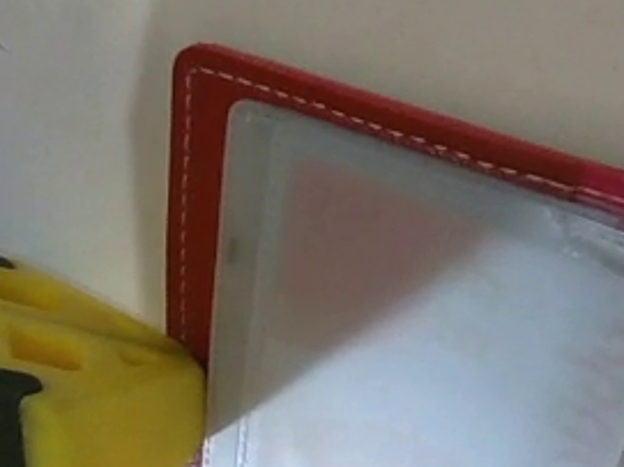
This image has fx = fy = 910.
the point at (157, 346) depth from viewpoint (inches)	5.5
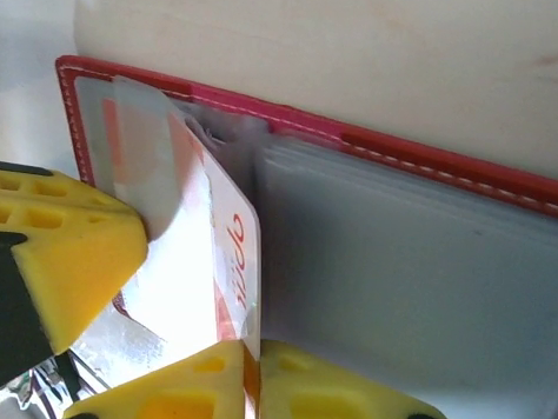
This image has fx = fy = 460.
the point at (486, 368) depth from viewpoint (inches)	3.3
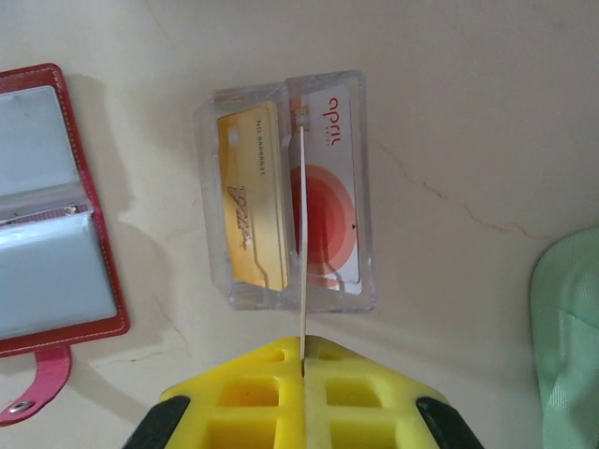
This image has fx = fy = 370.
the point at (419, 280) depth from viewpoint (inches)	8.9
